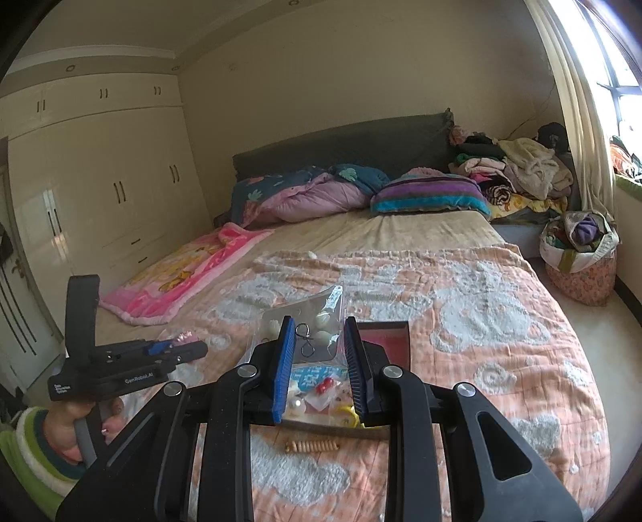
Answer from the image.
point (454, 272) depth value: 611 mm
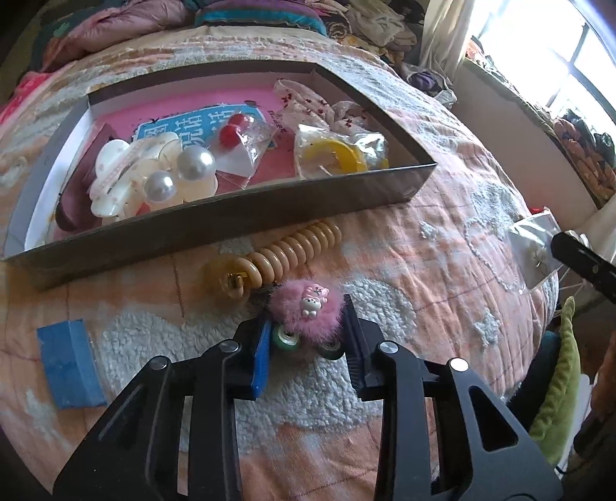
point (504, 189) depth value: 271 mm
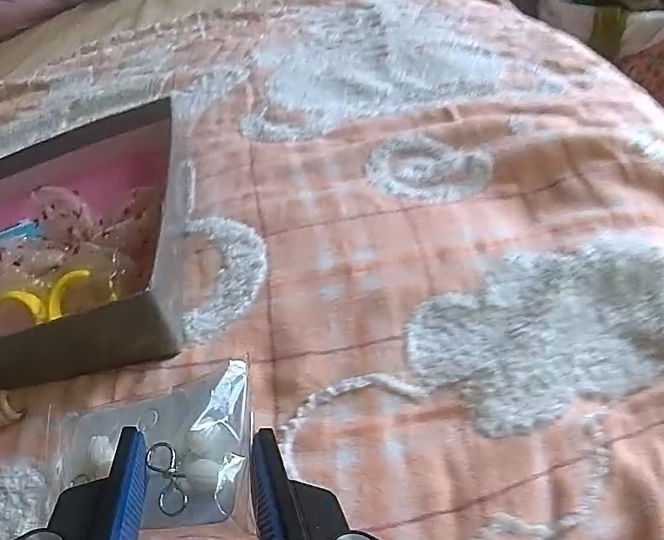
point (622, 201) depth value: 269 mm
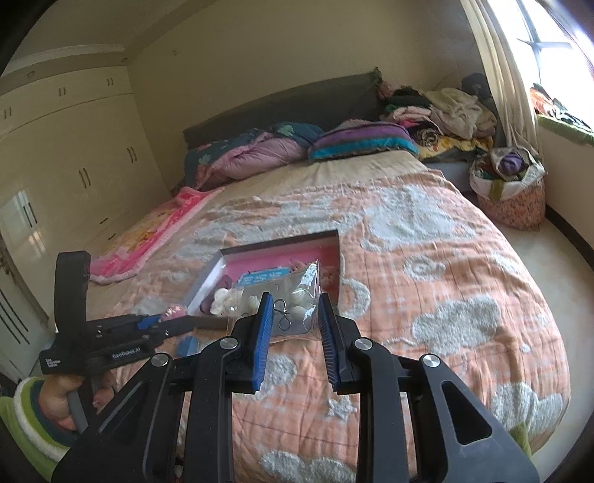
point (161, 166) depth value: 2612 mm
